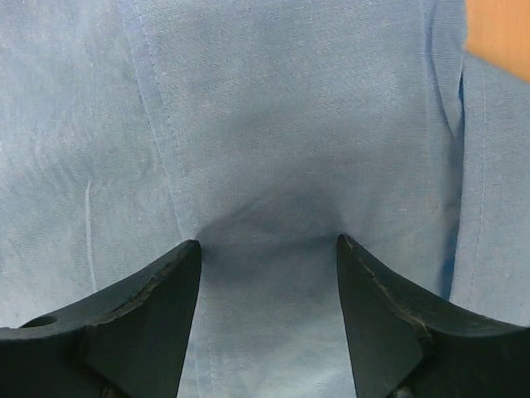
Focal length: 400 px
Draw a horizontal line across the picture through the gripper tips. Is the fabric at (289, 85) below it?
No.

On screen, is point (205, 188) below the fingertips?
No.

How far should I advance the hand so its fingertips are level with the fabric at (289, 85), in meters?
Roughly 0.031 m.

